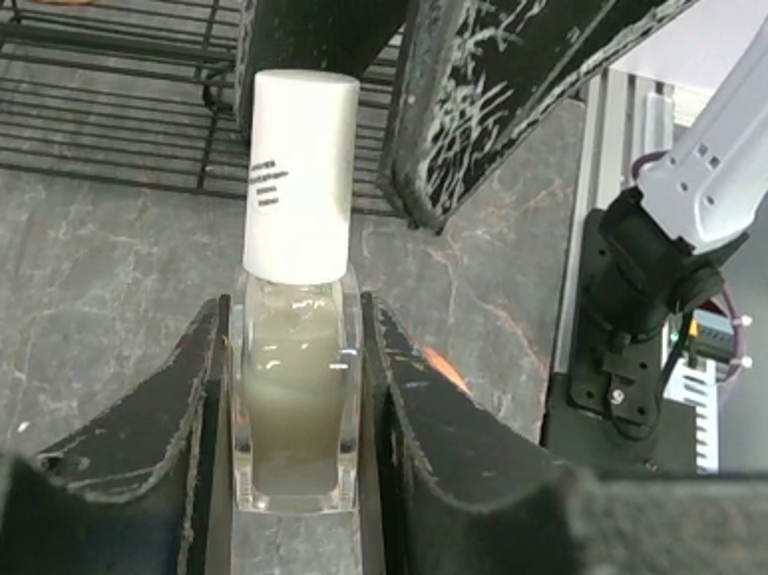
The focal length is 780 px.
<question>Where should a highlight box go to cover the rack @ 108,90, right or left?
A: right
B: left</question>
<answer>B</answer>
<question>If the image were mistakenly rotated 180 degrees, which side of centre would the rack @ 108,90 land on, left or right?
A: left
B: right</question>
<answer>B</answer>
